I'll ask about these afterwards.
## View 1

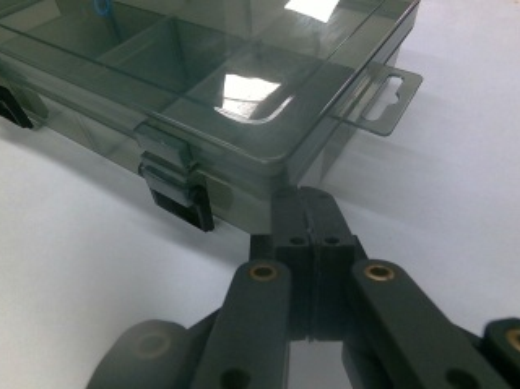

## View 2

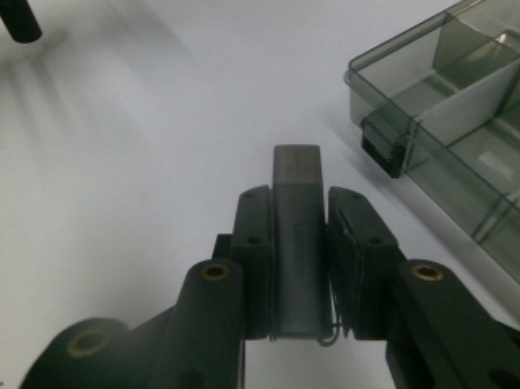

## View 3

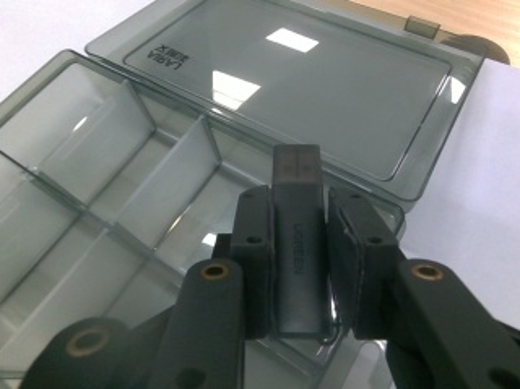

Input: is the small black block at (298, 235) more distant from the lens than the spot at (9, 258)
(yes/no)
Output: No
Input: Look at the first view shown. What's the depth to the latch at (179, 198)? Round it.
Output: ~12 centimetres
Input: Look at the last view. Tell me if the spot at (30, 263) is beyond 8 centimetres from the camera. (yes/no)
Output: Yes
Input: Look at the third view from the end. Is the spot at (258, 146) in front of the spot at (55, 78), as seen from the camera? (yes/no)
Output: Yes
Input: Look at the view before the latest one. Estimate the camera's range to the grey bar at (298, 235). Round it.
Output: ~9 centimetres
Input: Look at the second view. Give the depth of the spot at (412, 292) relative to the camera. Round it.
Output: ~6 centimetres
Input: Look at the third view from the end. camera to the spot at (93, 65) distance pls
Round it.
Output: ~13 centimetres
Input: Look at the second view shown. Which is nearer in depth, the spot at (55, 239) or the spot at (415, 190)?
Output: The spot at (415, 190)
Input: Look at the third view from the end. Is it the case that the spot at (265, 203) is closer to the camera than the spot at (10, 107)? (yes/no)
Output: Yes
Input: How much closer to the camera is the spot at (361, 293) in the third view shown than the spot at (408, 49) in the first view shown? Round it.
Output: 14 centimetres
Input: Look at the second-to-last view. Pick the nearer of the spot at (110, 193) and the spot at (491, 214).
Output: The spot at (491, 214)
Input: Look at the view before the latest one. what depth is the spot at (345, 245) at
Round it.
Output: ~8 centimetres
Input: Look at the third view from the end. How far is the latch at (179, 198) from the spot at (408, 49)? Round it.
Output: ~18 centimetres
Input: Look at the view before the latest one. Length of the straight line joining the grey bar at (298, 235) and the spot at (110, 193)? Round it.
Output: ~17 centimetres
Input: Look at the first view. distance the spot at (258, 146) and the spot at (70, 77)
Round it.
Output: ~8 centimetres
